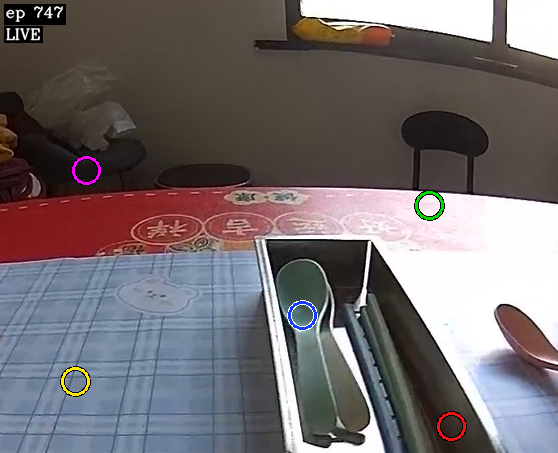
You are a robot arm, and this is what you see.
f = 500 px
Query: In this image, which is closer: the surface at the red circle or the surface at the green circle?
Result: surface at the red circle
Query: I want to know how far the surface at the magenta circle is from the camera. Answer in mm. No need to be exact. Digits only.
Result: 991
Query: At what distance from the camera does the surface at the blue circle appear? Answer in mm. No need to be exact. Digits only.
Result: 314
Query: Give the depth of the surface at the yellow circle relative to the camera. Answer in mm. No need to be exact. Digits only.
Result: 267
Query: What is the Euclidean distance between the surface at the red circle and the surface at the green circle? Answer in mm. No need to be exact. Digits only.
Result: 423
